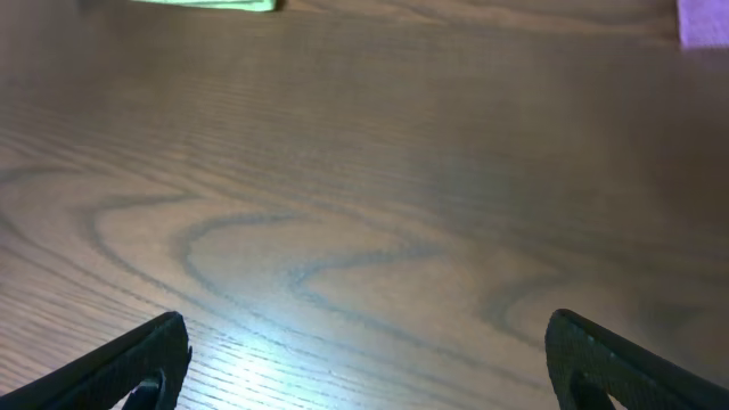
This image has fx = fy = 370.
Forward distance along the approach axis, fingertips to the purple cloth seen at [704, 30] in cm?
20.7 cm
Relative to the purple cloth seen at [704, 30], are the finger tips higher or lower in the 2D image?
lower
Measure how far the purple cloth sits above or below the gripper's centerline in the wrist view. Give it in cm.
7.5 cm up
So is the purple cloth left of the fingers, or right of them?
right
